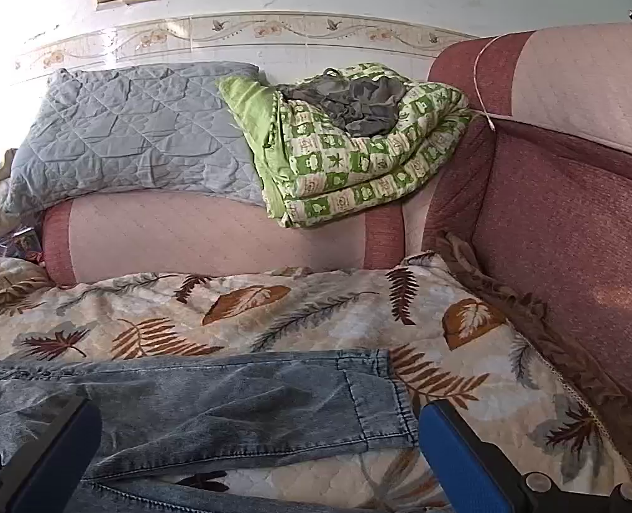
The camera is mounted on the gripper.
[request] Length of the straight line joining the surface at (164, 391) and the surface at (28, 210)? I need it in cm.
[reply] 59
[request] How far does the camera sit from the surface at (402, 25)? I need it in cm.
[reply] 93
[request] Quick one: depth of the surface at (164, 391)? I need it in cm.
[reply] 42
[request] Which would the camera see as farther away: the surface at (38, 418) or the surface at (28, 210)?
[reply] surface at (28, 210)
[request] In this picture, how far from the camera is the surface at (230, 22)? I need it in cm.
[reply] 86
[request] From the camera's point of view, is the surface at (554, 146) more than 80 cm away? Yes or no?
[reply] No.
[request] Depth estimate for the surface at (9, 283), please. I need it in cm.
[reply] 62
